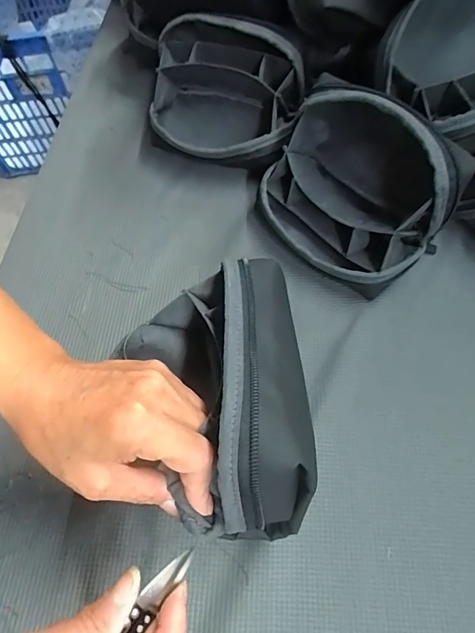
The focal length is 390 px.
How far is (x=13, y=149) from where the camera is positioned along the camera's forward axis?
67.65 inches

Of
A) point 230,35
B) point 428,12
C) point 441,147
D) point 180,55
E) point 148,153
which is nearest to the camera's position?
point 441,147

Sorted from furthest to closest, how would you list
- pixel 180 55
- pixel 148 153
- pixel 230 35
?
pixel 148 153 → pixel 180 55 → pixel 230 35

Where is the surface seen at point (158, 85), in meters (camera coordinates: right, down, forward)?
(-0.088, -0.259, 0.436)

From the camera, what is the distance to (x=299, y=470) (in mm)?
181

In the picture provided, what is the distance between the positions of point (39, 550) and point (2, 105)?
1.806 m

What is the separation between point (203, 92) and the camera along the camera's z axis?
464mm

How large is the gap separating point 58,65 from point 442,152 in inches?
64.07

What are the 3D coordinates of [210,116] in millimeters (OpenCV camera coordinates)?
(-33, -246, 476)

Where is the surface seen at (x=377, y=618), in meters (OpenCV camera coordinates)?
(0.128, 0.275, 0.363)

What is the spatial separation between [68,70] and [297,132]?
148.5cm

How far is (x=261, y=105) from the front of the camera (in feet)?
1.453

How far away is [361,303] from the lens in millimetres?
363

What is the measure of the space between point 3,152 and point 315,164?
1815 mm

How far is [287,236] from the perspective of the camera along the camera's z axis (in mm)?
364

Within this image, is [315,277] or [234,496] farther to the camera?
[315,277]

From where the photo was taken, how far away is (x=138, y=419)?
0.182 m

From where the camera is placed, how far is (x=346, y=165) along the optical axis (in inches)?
15.14

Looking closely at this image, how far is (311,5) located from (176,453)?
1.325 feet

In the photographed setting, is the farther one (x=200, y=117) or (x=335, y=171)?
(x=200, y=117)

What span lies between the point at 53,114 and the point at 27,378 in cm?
176.9

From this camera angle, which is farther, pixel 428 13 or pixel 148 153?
pixel 148 153

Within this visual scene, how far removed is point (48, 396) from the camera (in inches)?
7.83
